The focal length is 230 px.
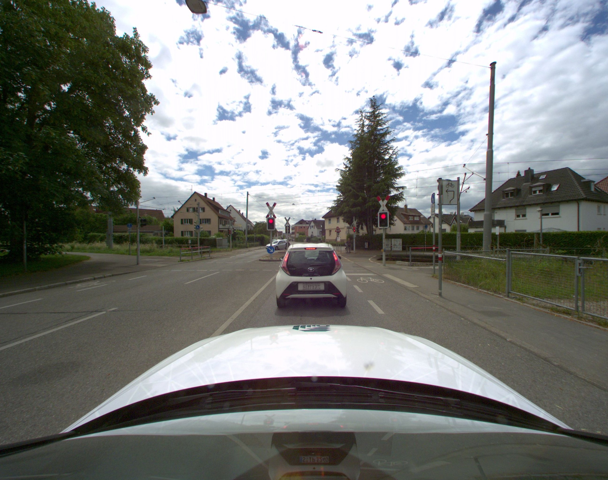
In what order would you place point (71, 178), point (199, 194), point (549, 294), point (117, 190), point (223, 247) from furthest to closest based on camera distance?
point (199, 194) → point (223, 247) → point (117, 190) → point (71, 178) → point (549, 294)

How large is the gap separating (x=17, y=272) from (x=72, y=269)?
1.92 metres

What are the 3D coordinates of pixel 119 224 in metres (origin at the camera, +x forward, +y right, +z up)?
(62.58, -51.92, 3.82)

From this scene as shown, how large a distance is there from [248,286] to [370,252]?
20.4 m

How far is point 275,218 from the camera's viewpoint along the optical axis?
17.5 m

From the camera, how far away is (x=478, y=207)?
35.8m

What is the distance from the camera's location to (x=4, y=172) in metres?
7.44

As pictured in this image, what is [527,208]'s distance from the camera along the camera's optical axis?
30.4 meters

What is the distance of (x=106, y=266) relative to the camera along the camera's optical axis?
520 inches

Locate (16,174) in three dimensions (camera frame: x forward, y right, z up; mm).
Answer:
(7713, -9905, 2144)

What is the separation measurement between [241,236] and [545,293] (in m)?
53.5

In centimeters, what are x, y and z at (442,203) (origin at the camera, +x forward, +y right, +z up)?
(595, 352, 91)

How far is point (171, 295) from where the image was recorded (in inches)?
252

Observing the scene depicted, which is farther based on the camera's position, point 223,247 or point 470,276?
point 223,247

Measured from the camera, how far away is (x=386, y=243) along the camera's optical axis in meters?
26.5

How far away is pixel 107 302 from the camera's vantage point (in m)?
5.85

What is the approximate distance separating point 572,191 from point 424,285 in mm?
34687

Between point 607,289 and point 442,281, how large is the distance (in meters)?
3.70

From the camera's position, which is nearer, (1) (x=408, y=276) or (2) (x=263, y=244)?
(1) (x=408, y=276)

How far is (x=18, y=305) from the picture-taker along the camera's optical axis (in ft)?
18.8

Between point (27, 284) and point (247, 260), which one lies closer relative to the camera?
point (27, 284)

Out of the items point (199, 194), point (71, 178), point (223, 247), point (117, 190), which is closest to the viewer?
point (71, 178)

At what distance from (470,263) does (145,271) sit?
48.3ft
